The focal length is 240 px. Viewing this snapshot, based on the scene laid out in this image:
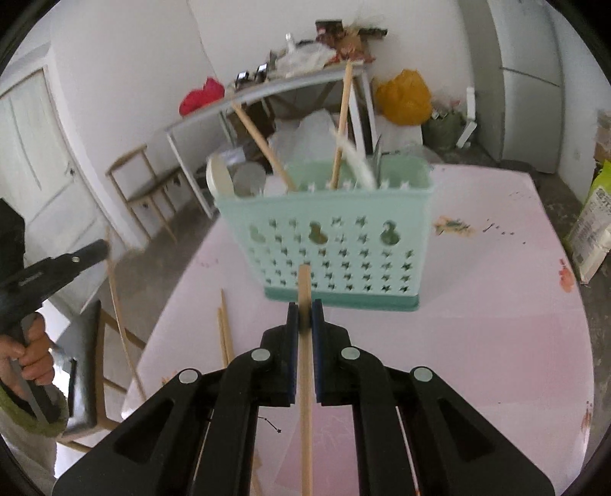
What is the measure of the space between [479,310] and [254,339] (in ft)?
0.831

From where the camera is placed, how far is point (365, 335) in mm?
221

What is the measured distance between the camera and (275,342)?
9.1cm

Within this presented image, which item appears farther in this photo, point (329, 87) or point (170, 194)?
point (170, 194)

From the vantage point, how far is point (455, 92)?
130.2 centimetres

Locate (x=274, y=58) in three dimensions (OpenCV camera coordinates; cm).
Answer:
(-22.7, -153.1, 138.3)

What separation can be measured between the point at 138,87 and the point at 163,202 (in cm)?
106.7

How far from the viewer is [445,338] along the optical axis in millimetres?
190

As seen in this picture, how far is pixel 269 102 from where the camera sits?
1.887 metres

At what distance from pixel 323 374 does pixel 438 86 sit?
7.180 ft

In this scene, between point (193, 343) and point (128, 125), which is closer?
point (193, 343)

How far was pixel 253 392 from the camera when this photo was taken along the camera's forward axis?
6.5 cm

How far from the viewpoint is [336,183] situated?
0.203 metres

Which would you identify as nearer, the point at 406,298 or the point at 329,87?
the point at 406,298

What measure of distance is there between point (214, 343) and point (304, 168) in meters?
0.226

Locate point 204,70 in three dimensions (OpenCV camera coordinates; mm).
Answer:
(-1034, -1904, 1758)

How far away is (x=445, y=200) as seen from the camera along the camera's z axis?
338 millimetres

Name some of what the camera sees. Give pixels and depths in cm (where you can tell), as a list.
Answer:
- wooden chair (99, 366)
- mint green perforated utensil basket (336, 244): 19.3 cm
